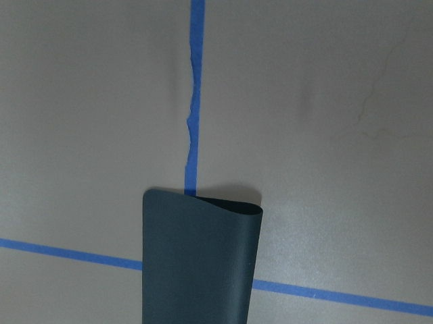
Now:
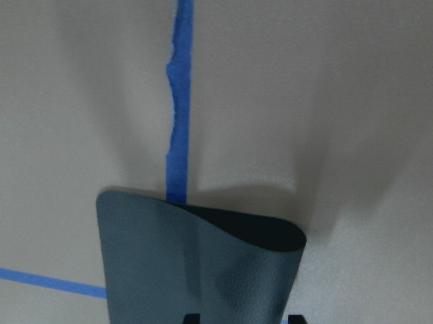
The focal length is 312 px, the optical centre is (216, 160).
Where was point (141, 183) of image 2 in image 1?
[170, 184]
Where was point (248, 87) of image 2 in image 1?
[227, 128]
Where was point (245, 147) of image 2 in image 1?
[228, 160]
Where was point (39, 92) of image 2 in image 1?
[118, 133]
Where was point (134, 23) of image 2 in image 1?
[171, 98]
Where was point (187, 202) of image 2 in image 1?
[196, 195]
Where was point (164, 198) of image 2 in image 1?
[183, 192]
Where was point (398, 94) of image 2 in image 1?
[301, 130]
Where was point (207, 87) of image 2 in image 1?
[207, 129]
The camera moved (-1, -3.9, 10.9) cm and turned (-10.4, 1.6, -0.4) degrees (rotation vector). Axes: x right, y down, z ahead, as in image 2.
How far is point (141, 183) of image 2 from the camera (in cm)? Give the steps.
Same point in image 1: (170, 184)
Lens distortion: small
With the camera's turn undone = (170, 184) rotated by (10.4, -1.6, 0.4) degrees = (161, 127)
Disparity in y = 127 - 183 = -56 px
Pixels from centre = 127 - 160 = -33 px
Depth = (focal length * move down - pixels from centre * move ahead) / disparity = (312 * (-3.9) - (-33) * 10.9) / (-56) = (-1216.8 - (-359.7)) / (-56) = -857.1 / (-56) = 15.3 cm
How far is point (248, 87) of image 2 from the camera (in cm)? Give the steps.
Same point in image 1: (227, 128)
Lens distortion: small
With the camera's turn undone = (227, 128) rotated by (10.4, -1.6, 0.4) degrees = (219, 69)
Disparity in x = 219 - 248 = -29 px
Pixels from centre = 219 - 216 = 3 px
Depth = (focal length * move right - pixels from centre * move ahead) / disparity = (312 * (-1) - 3 * 10.9) / (-29) = (-312 - 32.7) / (-29) = -344.7 / (-29) = 11.9 cm
